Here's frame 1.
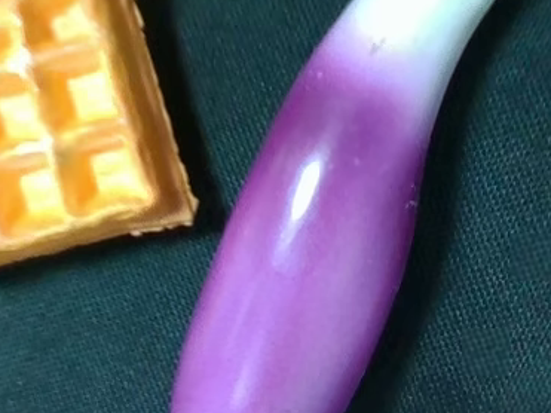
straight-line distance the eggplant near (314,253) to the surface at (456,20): 3 inches.
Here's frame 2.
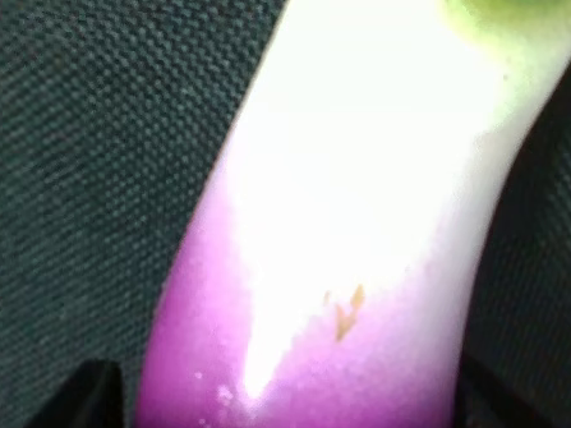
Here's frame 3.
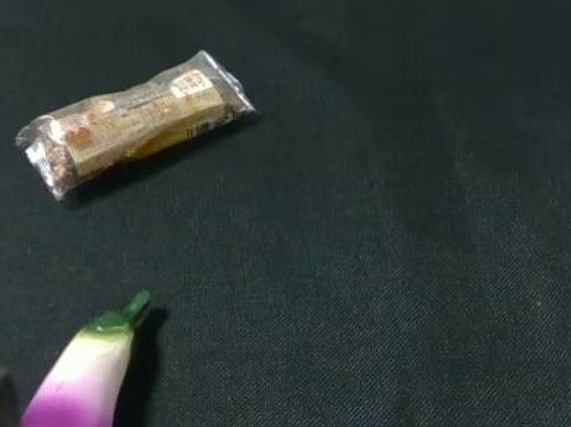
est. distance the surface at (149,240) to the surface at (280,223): 3 inches.
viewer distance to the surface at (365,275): 18 inches.
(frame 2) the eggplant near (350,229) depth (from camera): 3 inches.
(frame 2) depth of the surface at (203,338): 3 inches.
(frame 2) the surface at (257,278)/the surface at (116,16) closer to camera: The surface at (257,278).
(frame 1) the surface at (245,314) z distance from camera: 9 inches.
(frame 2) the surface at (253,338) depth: 3 inches.
